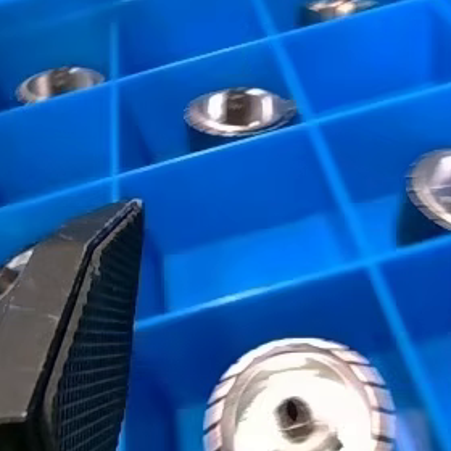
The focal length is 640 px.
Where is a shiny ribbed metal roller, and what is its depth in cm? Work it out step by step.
Pixel: (300, 416)
Edges: (205, 428), (393, 428)
Size in pixels = 393 − 205 = 188 px
Physical size ≈ 3.8 cm
Distance from the camera = focal length × physical size / size in pixels = 640 × 3.8 / 188 = 12.9 cm
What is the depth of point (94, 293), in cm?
7.6
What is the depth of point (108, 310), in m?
0.080
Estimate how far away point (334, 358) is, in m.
0.135
